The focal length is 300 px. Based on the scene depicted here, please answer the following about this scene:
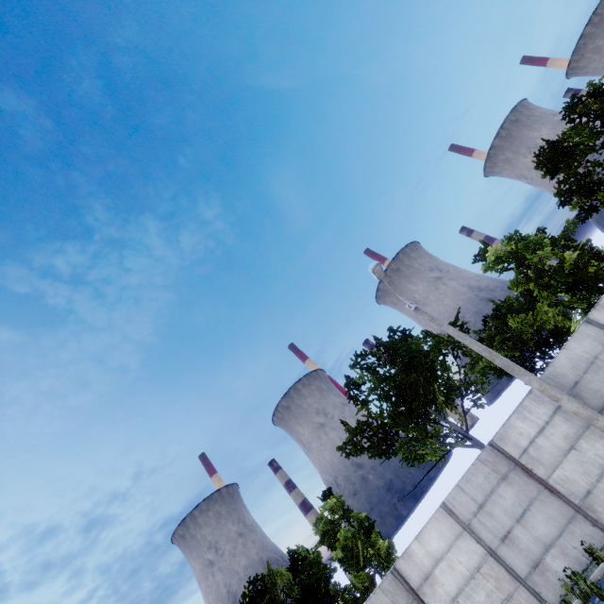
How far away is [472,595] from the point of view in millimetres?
9953

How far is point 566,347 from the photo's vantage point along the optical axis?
1121 cm

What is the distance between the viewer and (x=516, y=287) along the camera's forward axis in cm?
1479

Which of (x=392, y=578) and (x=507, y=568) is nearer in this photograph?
(x=507, y=568)

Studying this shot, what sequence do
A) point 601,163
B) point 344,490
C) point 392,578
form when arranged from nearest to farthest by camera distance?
point 392,578
point 601,163
point 344,490

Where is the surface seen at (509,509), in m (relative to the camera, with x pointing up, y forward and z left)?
(-7.08, 10.33, -7.08)

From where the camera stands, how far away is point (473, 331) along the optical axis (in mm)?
19500

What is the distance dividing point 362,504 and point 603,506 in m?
76.8

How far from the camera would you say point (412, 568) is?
35.4 ft

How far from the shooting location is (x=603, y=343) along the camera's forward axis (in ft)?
35.5

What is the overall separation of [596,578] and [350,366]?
413 inches

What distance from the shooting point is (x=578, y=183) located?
52.1ft

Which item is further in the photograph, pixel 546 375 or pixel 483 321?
pixel 483 321

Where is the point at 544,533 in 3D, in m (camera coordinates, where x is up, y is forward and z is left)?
(-7.51, 9.79, -7.85)

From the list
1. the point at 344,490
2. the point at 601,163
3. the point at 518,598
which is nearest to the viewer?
the point at 518,598

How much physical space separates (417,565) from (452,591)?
1171 millimetres

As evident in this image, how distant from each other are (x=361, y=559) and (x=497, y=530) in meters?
7.81

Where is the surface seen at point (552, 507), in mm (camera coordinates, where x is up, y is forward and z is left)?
(-6744, 9922, -8232)

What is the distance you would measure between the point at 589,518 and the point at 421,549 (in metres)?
5.36

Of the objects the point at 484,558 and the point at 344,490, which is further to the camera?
the point at 344,490

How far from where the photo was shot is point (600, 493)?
959 centimetres

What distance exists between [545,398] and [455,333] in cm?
375

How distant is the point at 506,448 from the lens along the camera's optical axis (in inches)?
428
